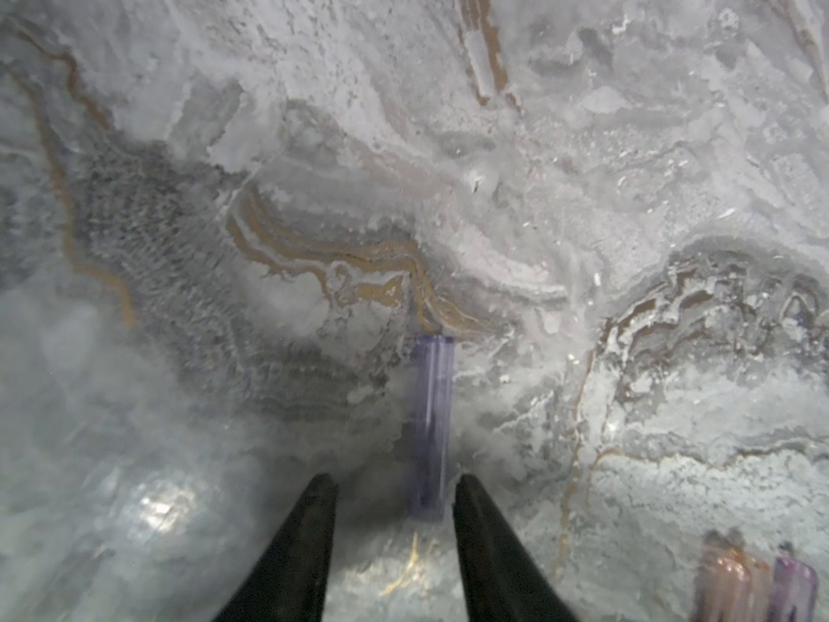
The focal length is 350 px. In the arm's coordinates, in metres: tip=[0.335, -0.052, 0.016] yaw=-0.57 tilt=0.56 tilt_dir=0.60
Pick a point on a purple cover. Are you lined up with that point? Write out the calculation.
Purple cover: at (434, 350)
Where the gripper would land: (393, 492)
Offset right in the picture ≈ 0.012 m
Offset up in the picture ≈ 0.037 m
Picture right, in the arm's axes = (cos(yaw), sin(yaw)) = (cos(-0.57), sin(-0.57)) = (0.842, -0.540)
Picture up, in the arm's axes = (-sin(yaw), cos(yaw)) = (0.540, 0.842)
Move = offset right · picture right + offset up · picture up = 0.012 · (0.842, -0.540) + 0.037 · (0.540, 0.842) = (0.030, 0.025) m
Goal = tip + move = (0.335, -0.052) + (0.030, 0.025) = (0.365, -0.027) m
Length of the move = √(0.030² + 0.025²) = 0.039 m
Lined up (within 0.02 m)? 0.039 ≥ 0.02, so no
